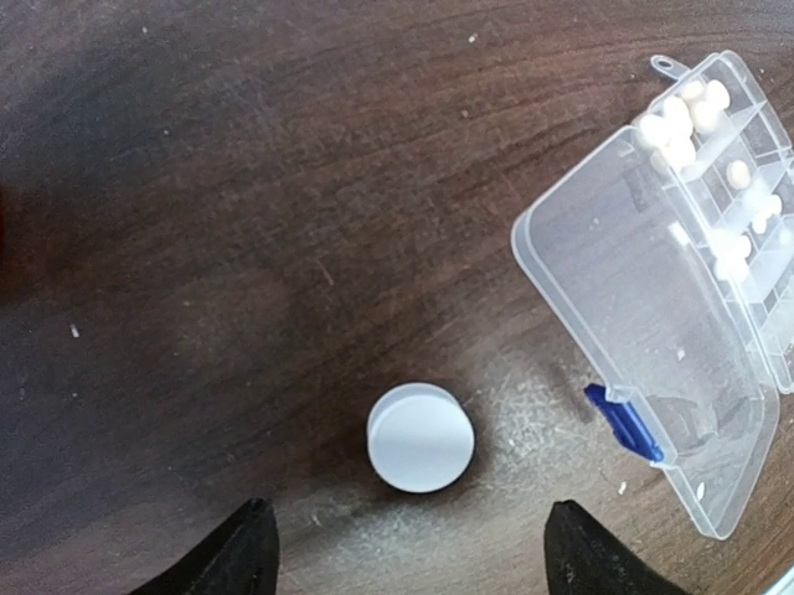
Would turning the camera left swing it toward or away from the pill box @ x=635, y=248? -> away from
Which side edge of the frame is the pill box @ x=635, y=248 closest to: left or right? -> right
